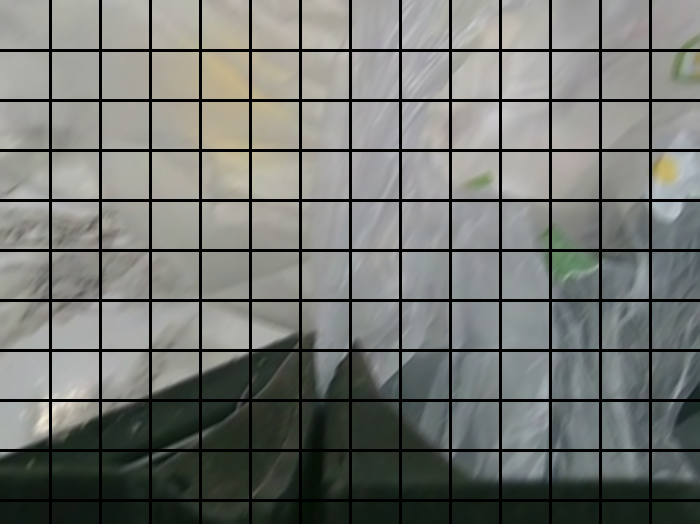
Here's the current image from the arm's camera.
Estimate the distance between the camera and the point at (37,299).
287 millimetres
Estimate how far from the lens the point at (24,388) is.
286 millimetres
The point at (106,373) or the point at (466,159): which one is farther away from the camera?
the point at (466,159)
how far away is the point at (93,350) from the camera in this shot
298 millimetres
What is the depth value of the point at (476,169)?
352 millimetres
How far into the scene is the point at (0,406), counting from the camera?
282 millimetres
